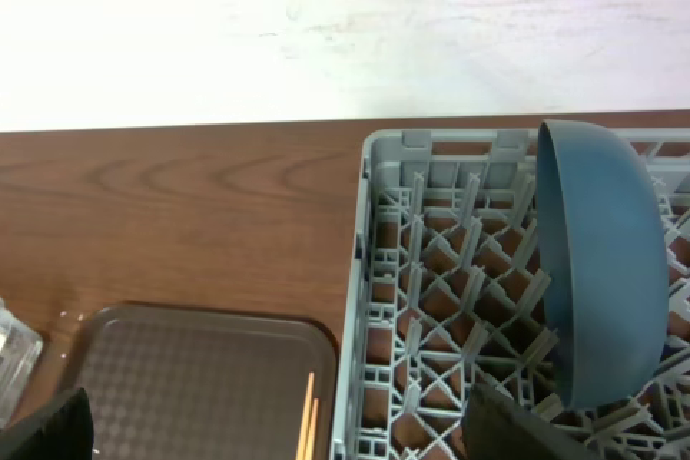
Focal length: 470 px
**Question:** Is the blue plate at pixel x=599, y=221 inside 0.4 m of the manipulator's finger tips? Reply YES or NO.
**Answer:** YES

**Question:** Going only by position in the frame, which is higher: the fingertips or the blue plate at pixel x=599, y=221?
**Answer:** the blue plate at pixel x=599, y=221

